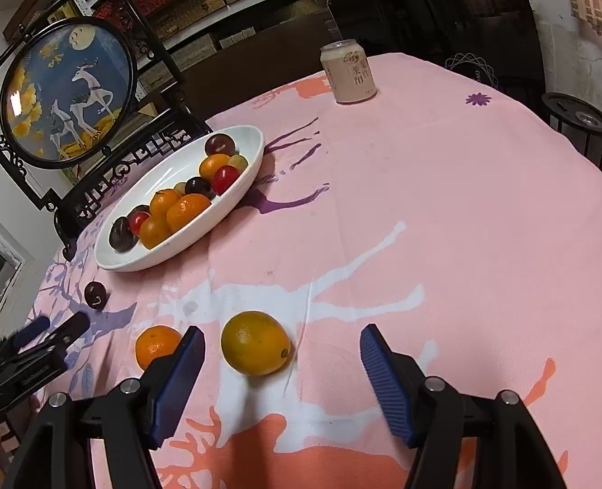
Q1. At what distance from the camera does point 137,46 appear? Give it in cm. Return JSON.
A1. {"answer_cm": 34.7}

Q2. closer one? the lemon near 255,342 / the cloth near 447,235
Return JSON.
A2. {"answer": "lemon"}

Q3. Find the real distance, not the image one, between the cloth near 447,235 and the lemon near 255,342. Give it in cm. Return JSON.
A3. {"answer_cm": 13.3}

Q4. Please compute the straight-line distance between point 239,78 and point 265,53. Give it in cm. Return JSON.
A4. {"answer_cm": 15.4}

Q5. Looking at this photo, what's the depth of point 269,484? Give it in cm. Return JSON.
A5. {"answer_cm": 10.0}

